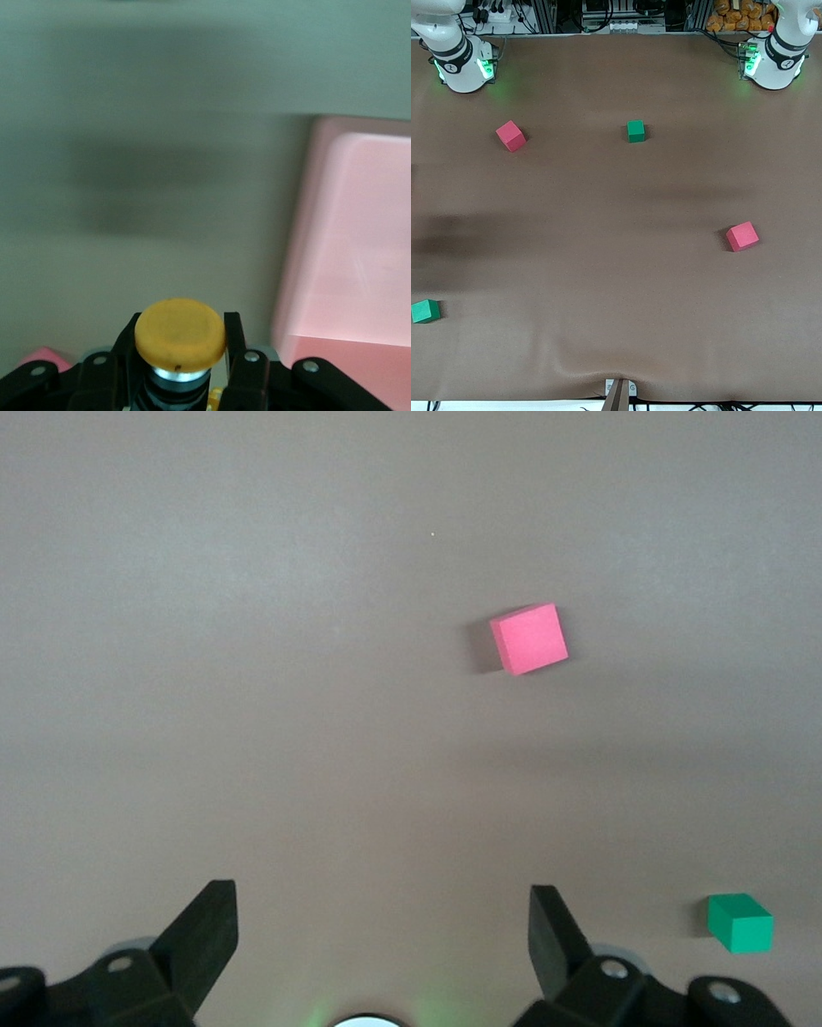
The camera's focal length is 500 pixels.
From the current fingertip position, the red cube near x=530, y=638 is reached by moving 5.0 inches to the right, 4.7 inches up and 14.2 inches forward.
